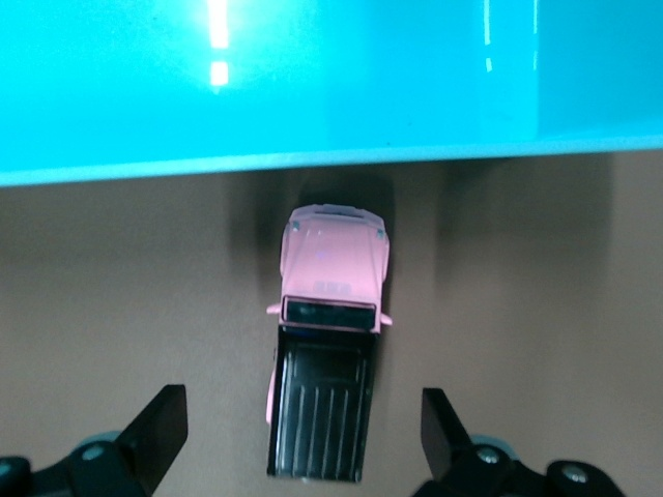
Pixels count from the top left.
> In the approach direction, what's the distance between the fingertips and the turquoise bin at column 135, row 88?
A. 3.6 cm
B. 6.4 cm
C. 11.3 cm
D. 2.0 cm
B
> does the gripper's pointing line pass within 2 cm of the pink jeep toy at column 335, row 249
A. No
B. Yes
A
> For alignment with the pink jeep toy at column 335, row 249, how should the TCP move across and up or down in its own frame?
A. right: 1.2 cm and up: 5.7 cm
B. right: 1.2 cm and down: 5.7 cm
A
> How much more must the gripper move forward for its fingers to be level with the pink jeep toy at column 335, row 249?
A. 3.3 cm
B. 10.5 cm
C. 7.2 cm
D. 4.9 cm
A
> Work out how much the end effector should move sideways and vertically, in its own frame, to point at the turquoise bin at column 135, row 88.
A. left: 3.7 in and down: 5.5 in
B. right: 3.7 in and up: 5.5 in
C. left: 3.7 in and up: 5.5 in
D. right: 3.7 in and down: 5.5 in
C
